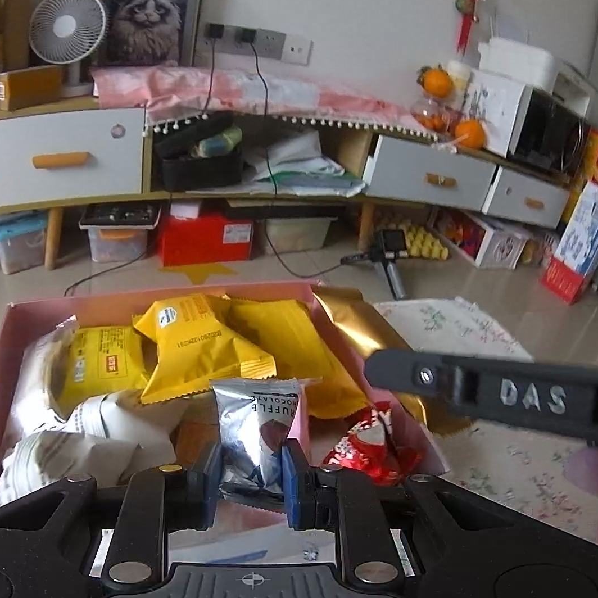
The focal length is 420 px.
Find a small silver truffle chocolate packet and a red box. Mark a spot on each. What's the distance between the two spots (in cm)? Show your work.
Small silver truffle chocolate packet: pixel (258, 427), depth ≈ 13.7 cm
Red box: pixel (207, 236), depth ≈ 100.1 cm
Difference across the image ≈ 32.5 cm
Depth difference = 100.1 - 13.7 = 86.4 cm
Distance = √(difference across the image² + depth difference²) = √(32.5² + 86.4²) = 92.3 cm
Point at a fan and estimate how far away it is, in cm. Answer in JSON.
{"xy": [66, 22], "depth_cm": 63.8}
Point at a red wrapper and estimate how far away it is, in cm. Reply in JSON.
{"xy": [367, 447], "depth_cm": 19.8}
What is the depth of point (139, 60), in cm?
86.5
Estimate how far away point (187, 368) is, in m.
0.221
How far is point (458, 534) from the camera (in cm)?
6.6
